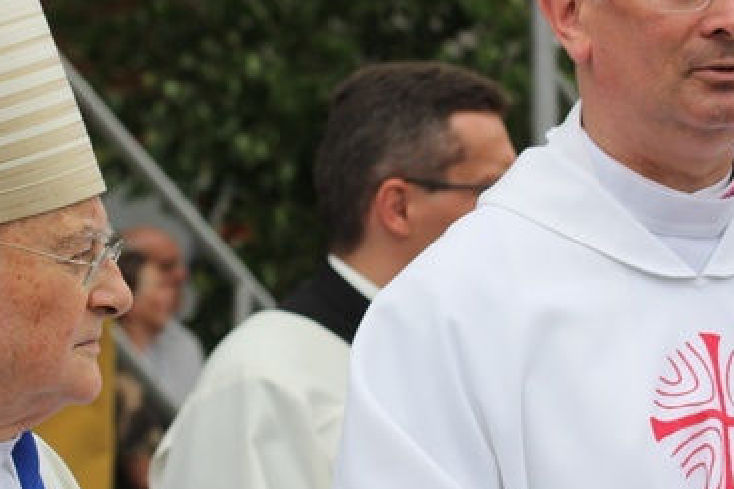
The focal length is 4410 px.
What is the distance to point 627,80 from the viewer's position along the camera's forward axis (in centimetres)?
600

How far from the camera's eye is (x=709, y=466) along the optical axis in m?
5.75

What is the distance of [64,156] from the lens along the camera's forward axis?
5447mm

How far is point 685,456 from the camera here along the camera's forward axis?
575 cm

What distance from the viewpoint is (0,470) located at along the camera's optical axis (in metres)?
5.52

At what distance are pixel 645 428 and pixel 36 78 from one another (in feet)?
3.07

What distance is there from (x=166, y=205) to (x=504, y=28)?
100 inches

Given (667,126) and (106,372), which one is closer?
(667,126)

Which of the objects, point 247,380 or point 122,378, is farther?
point 122,378

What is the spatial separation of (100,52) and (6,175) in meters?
12.5

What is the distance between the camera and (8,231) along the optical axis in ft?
17.4

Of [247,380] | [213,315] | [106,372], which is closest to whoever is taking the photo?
[247,380]

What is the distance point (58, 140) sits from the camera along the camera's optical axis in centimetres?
545

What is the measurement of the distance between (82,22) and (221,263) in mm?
5127

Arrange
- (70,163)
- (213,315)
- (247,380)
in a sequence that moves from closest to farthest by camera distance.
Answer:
(70,163)
(247,380)
(213,315)

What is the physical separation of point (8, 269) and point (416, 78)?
3376 millimetres

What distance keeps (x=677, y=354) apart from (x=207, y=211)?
11.7 meters

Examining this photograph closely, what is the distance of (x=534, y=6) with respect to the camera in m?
12.1

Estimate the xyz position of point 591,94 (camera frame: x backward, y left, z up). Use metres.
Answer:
(-6.18, -0.31, 0.21)

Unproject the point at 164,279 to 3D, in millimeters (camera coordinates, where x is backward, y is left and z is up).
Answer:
(-13889, 639, -110)

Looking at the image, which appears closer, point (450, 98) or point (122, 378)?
point (450, 98)

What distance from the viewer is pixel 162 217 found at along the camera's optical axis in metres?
18.9

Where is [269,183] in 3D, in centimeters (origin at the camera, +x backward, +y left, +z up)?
(-1704, 38, 23)
